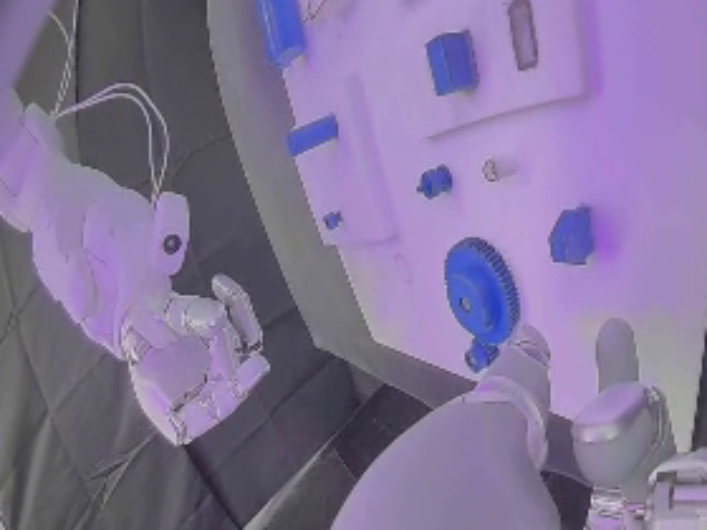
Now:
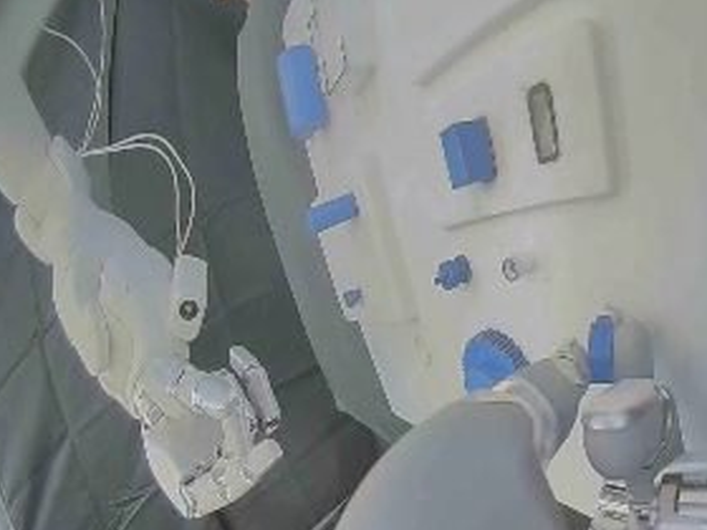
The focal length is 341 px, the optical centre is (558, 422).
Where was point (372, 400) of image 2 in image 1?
[352, 330]
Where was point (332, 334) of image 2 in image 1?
[309, 266]
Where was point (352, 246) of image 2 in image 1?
[331, 167]
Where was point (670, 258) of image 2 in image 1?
[638, 154]
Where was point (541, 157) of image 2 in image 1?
[521, 65]
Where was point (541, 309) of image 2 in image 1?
[519, 209]
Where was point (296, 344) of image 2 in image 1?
[272, 287]
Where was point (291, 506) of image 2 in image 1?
[273, 452]
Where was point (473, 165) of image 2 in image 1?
[456, 73]
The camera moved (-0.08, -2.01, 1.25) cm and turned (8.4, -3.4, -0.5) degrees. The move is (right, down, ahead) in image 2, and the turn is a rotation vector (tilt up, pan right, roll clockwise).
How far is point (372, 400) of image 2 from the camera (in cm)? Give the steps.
In image 1: (352, 330)
Lens distortion: too large to triangulate
Depth: about 45.5 cm
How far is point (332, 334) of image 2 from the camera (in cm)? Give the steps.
In image 1: (309, 266)
Lens distortion: too large to triangulate
Depth: about 45.8 cm
